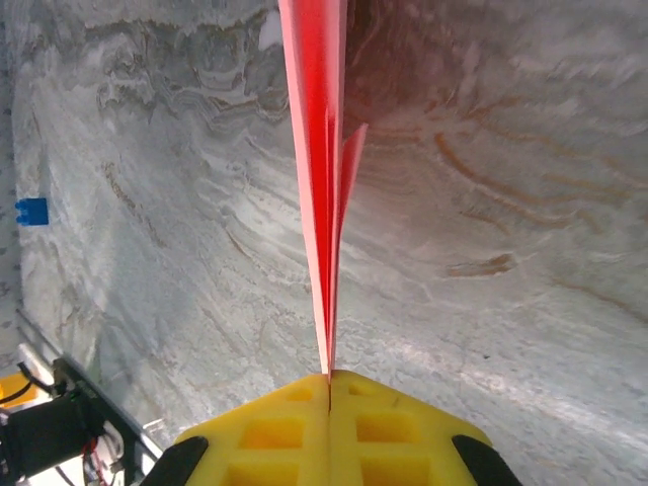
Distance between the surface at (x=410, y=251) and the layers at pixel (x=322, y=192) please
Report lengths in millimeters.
73 millimeters
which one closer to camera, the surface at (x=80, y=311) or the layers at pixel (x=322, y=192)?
the layers at pixel (x=322, y=192)
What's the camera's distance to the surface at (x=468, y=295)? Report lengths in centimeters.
14.1 centimeters
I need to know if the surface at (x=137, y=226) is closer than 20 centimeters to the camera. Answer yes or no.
no
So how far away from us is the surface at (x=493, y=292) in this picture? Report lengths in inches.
5.3 inches
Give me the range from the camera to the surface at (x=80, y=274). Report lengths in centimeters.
40.6 centimeters
